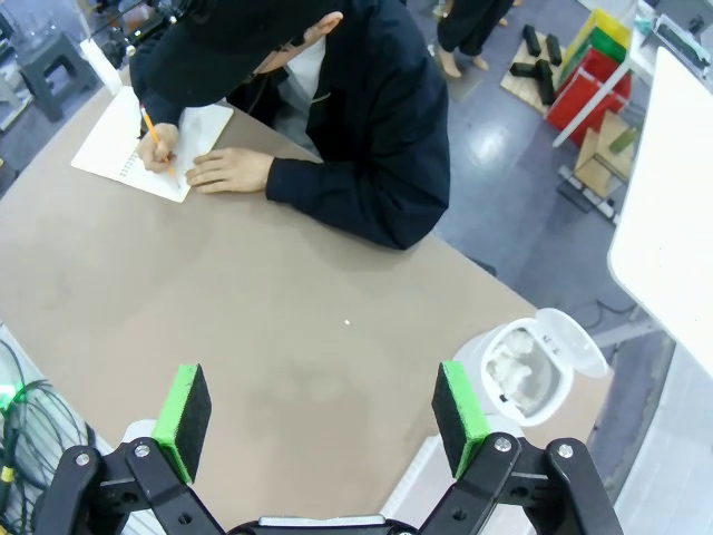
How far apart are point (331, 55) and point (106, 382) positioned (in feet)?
2.052

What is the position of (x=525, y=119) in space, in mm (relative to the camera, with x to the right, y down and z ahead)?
(910, -848, 1953)

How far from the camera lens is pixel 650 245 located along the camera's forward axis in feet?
2.497

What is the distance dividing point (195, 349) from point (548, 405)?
517mm

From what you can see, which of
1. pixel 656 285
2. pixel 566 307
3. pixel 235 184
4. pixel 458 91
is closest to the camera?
pixel 235 184

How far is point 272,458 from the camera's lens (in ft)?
1.800

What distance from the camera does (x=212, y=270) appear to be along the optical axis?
0.617 meters

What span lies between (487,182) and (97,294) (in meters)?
1.664

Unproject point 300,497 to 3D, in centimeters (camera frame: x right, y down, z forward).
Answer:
(-8.3, 32.5, 53.5)

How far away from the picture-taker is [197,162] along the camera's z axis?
2.118ft

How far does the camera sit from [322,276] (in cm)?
63.5

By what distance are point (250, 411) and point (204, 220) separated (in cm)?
31.6

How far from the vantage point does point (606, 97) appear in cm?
154.7

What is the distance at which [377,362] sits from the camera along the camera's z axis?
60.7 centimetres

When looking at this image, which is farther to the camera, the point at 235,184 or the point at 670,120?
the point at 670,120

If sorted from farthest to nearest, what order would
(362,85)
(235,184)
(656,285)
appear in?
(656,285), (235,184), (362,85)

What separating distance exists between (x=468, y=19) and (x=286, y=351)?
5.980ft

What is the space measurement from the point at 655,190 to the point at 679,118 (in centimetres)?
42.2

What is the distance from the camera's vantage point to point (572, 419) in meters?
0.615

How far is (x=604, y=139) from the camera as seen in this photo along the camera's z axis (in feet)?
5.065

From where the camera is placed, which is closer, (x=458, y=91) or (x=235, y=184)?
(x=235, y=184)

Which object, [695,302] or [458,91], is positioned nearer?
[695,302]

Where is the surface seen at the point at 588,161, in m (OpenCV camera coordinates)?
(1.038, -0.519, 1.562)
